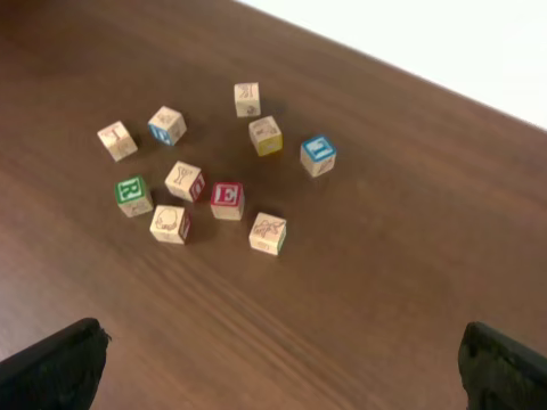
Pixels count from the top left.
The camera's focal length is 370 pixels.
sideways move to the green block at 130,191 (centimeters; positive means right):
-16.4
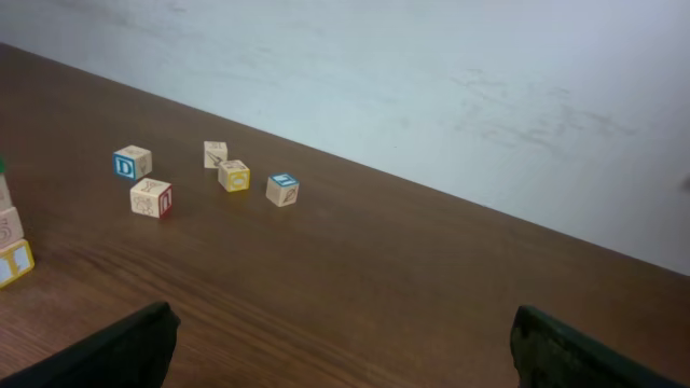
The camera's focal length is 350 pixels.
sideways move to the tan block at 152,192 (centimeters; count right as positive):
-20.5
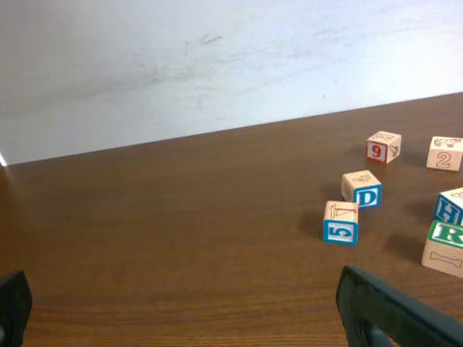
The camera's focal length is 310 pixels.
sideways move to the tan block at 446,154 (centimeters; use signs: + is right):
+30.4
